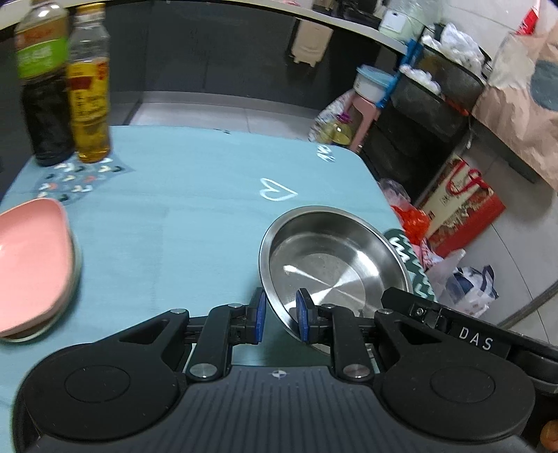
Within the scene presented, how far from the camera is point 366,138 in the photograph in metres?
1.156

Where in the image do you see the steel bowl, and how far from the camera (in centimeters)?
(331, 264), 20.9 centimeters

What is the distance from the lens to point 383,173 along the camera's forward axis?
106.6 cm

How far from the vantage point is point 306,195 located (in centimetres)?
35.6

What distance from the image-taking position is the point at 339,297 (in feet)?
0.628

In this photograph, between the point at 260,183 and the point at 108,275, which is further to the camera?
the point at 260,183

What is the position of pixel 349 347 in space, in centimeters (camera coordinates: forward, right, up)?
(7.2, 2.2, -3.5)

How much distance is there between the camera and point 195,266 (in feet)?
0.796

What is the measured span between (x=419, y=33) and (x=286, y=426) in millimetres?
1371

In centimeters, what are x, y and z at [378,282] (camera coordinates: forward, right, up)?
(20.5, 8.4, -4.1)

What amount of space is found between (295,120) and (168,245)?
1.639 meters

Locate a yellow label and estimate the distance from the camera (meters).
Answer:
(89,91), 0.214 meters

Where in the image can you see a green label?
[43,58]

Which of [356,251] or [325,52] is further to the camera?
[325,52]

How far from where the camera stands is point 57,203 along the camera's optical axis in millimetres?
192

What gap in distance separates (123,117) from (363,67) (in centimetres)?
123.2

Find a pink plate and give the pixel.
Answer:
(31, 264)

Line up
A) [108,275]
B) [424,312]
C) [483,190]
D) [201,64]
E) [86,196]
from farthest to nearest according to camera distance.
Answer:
1. [201,64]
2. [483,190]
3. [86,196]
4. [108,275]
5. [424,312]

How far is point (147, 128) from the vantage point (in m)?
0.366

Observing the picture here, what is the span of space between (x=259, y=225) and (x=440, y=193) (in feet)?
3.105

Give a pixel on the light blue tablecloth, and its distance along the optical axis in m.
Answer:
(181, 223), 0.270 m

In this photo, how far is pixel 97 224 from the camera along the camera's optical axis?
23.6 cm
